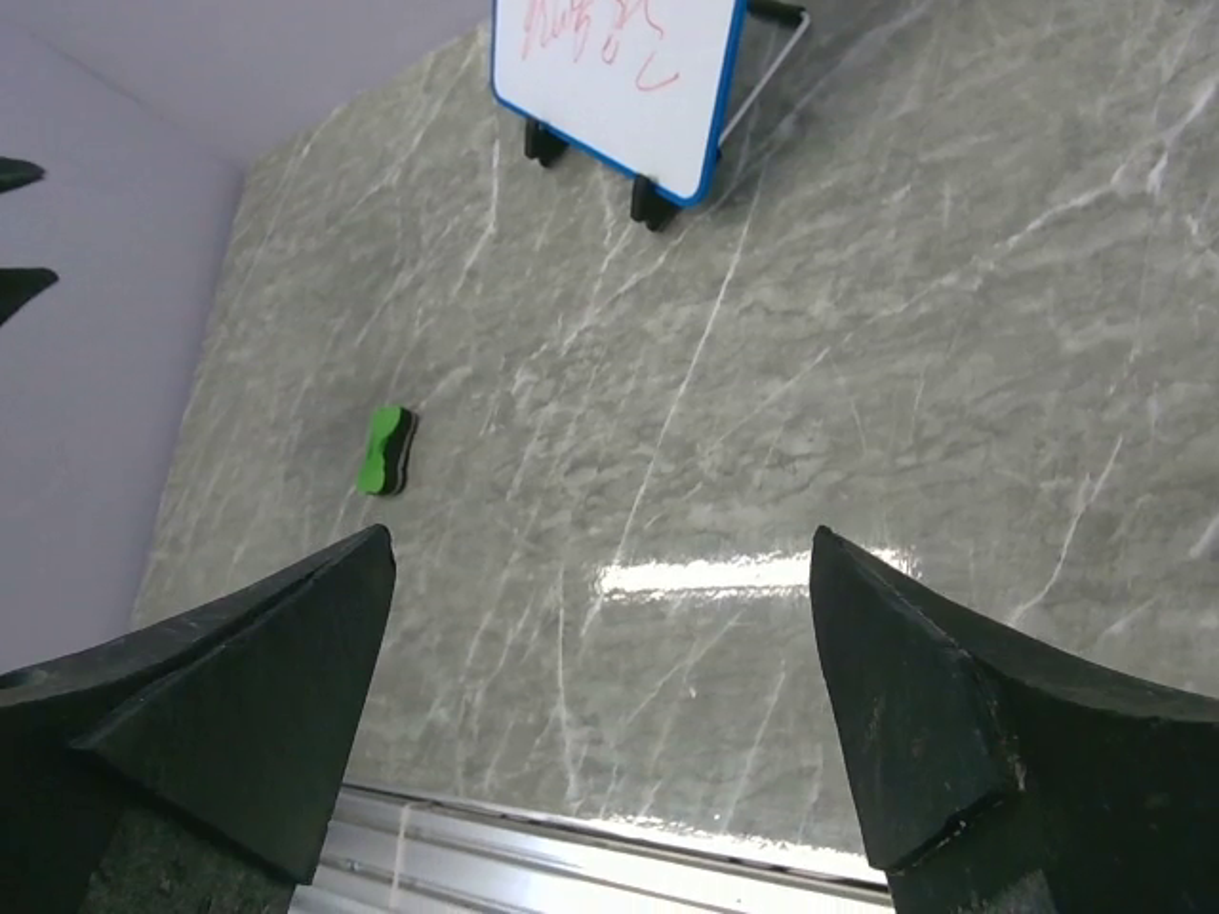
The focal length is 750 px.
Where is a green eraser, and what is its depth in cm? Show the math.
Position in the image: (391, 429)
Endpoints: (378, 494), (398, 408)
Apparent span = √((398 - 378)² + (494 - 408)²) = 88 px
Real span ≈ 7.1 cm
Depth = focal length × real span / apparent span = 750 × 7.1 / 88 = 60.5 cm
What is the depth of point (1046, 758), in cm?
6.5
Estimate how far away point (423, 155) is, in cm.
73.2
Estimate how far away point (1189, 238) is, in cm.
34.1
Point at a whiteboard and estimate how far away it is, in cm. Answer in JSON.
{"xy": [629, 77], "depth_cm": 49.7}
